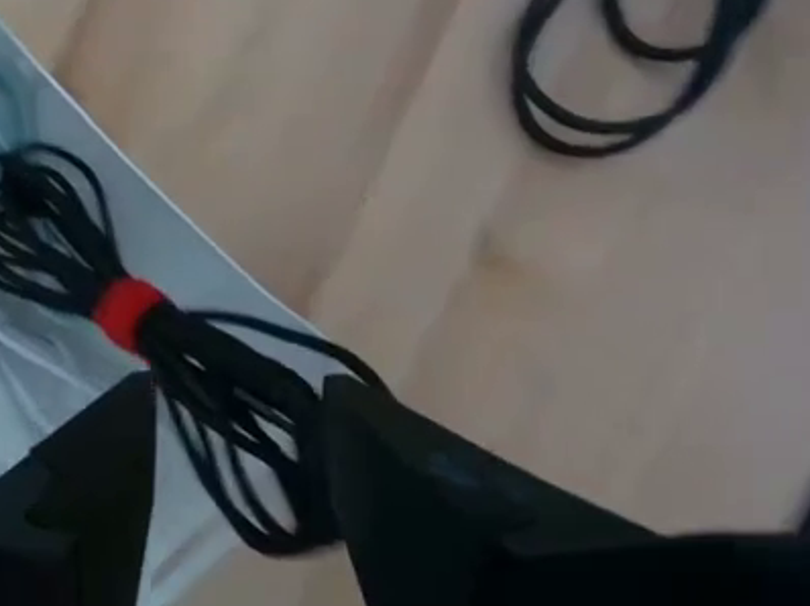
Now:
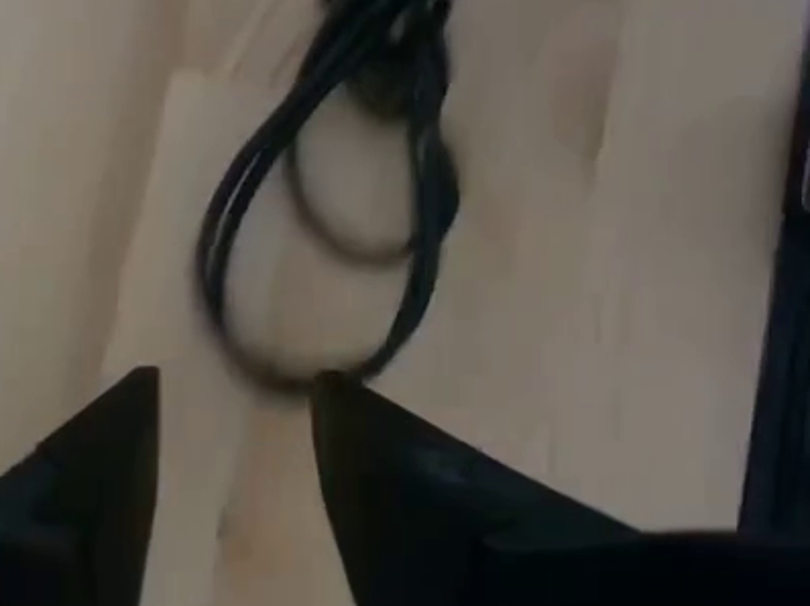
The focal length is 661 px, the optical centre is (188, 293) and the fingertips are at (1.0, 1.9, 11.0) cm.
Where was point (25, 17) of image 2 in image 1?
out of view
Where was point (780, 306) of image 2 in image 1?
out of view
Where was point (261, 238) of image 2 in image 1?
[562, 35]
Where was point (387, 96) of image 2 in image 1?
out of view
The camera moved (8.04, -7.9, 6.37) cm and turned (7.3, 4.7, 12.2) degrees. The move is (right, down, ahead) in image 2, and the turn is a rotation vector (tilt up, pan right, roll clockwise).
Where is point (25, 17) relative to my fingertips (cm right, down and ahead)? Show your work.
Same point in image 1: out of view, so can't triangulate
Depth by eye ~ 22.4 cm
Right of the camera = (x - centre x) * depth / focal length = (25 - 188) * 22.4 / 661 = -5.5 cm
Down from the camera = (y - centre y) * depth / focal length = (17 - 293) * 22.4 / 661 = -9.4 cm
From the fingertips = (right, down, depth) - fingertips = (-5.5, -9.4, 22.4) - (1.0, 1.9, 11.0) = (-6.5, -11.3, 11.4) cm
Would the fingertips close on that exact spot? no
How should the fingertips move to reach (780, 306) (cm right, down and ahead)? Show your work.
Same point in image 1: out of view, so can't triangulate
Depth by eye ~ 20.1 cm
Right of the camera ~ 18.3 cm
Down from the camera ~ 0.4 cm
From the fingertips = (right, down, depth) - fingertips = (18.3, 0.4, 20.1) - (1.0, 1.9, 11.0) = (17.3, -1.5, 9.1) cm
Would the fingertips close on that exact spot? no
